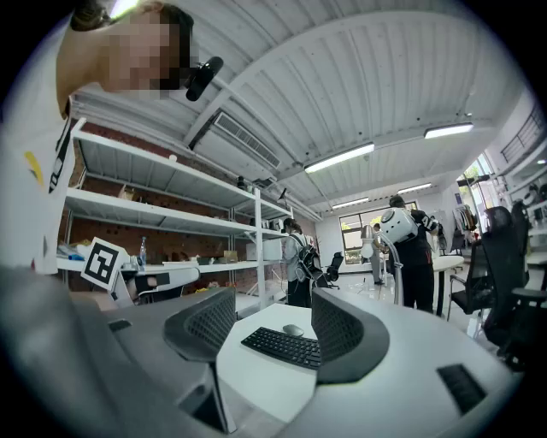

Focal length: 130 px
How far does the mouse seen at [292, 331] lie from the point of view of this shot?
0.44 metres
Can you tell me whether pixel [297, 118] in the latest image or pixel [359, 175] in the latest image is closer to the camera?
pixel [297, 118] in the latest image
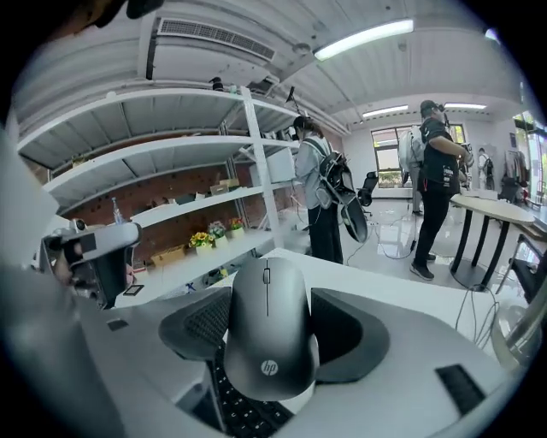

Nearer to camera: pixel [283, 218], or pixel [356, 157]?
pixel [283, 218]
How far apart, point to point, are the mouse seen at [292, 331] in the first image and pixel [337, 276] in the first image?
3.11 metres
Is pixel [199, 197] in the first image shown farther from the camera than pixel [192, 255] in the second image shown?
yep
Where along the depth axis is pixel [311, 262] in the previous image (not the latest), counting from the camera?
1.48 metres
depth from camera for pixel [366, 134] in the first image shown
1.65 metres
